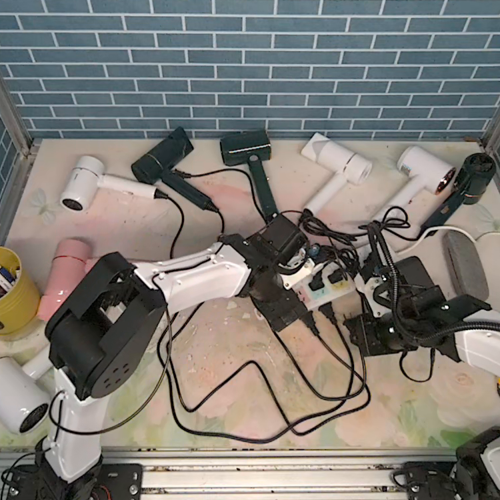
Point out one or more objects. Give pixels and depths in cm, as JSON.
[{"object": "dark green dryer", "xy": [253, 147], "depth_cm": 114.1}, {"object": "white glossy hair dryer", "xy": [423, 169], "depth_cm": 112.5}, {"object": "dark green dryer right corner", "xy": [470, 183], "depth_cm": 106.8}, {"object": "white folding hair dryer", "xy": [349, 167], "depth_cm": 111.3}, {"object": "white hair dryer", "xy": [89, 175], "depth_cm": 109.3}, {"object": "dark green dryer angled nozzle", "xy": [157, 165], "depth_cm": 111.5}]
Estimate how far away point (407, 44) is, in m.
1.055
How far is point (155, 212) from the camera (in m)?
1.097
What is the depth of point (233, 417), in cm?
82.3
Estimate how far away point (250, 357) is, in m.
0.893
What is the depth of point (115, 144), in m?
1.255
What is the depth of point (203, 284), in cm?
59.3
